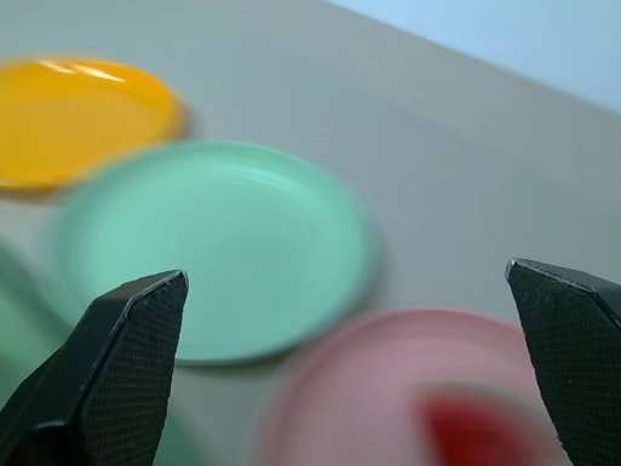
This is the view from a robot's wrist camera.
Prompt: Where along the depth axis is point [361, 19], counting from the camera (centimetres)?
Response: 66.3 centimetres

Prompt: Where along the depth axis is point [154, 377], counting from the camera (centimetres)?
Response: 8.1 centimetres

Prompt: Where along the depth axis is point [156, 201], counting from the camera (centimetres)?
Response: 32.4 centimetres

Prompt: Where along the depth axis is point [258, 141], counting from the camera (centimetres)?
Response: 39.9 centimetres

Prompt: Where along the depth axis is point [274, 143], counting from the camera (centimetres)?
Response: 39.7 centimetres

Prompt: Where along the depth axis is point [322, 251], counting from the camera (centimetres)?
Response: 30.7 centimetres

